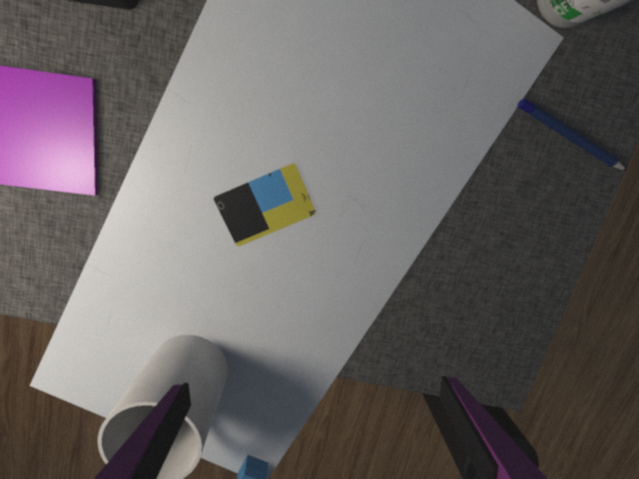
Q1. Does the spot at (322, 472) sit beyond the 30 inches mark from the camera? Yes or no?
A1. Yes.

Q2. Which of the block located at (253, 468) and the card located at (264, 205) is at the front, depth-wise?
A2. card

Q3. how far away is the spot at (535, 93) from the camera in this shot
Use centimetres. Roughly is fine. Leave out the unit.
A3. 34

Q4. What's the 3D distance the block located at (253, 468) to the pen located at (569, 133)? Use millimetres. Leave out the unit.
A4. 478

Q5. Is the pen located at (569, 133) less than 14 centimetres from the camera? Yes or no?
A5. No.

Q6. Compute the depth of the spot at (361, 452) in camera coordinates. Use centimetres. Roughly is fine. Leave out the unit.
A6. 124

